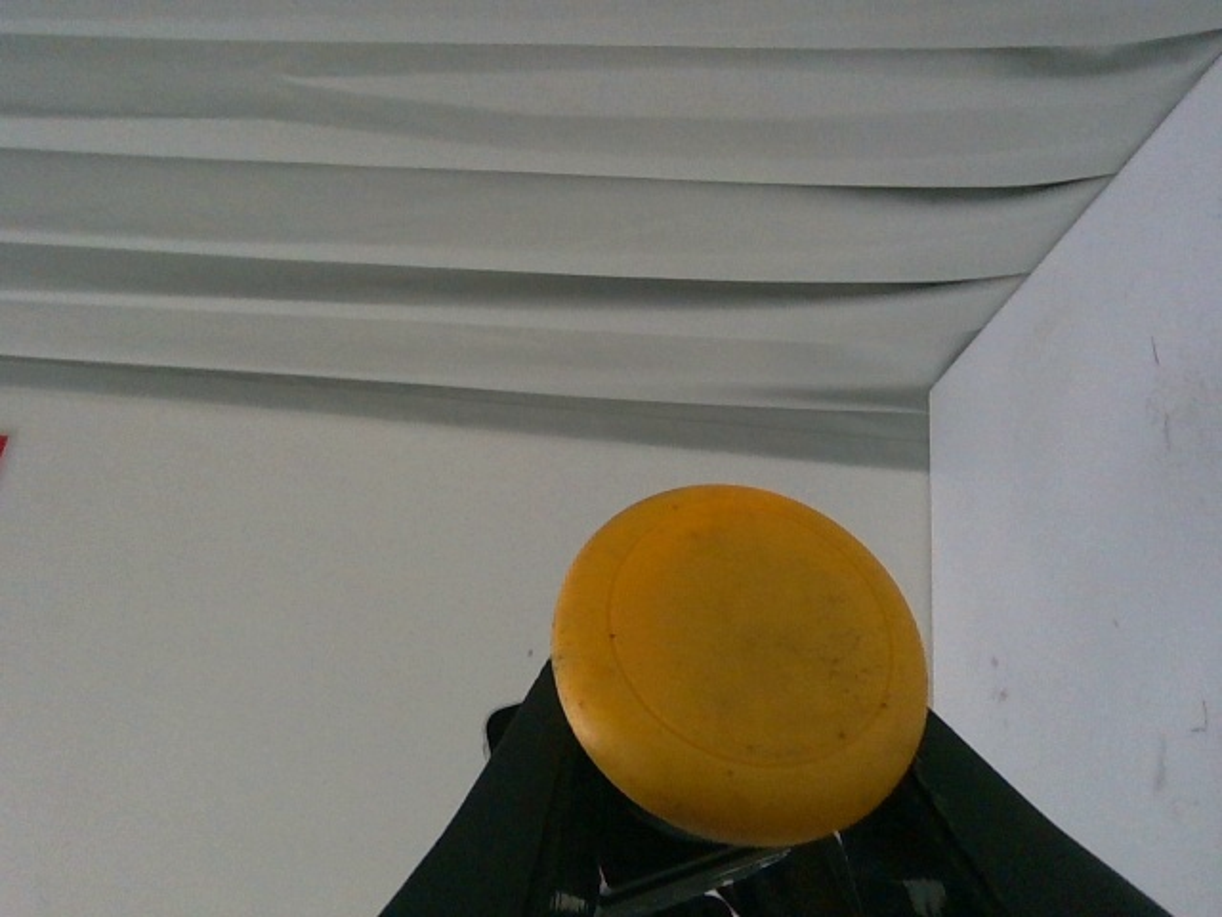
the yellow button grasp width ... 4 cm.
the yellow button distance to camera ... 7 cm.
